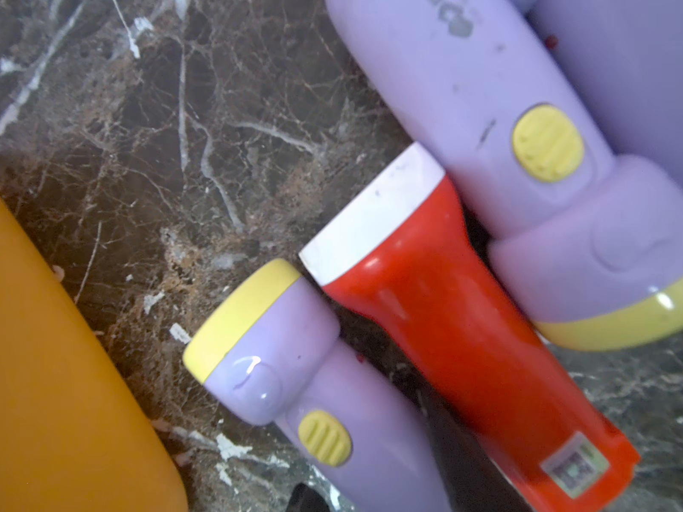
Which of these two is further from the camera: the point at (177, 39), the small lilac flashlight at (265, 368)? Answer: the point at (177, 39)
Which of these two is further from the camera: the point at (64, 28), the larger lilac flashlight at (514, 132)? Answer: the point at (64, 28)
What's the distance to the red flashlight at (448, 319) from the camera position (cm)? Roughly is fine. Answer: 8 cm
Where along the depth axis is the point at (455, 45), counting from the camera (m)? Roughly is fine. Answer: 0.07 m
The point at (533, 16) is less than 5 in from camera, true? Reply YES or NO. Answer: YES
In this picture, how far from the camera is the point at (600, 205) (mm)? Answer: 64 mm
